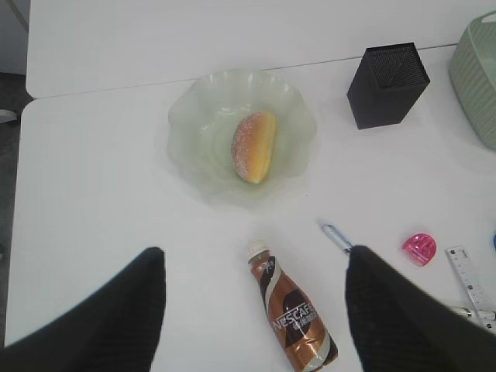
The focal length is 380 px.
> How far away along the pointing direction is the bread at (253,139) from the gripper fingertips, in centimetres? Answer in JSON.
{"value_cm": 42.1}
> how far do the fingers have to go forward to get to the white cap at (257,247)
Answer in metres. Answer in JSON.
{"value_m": 0.333}
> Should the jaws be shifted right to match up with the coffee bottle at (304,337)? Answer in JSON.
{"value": true}
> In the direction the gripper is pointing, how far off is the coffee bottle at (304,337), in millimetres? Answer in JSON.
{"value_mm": 245}
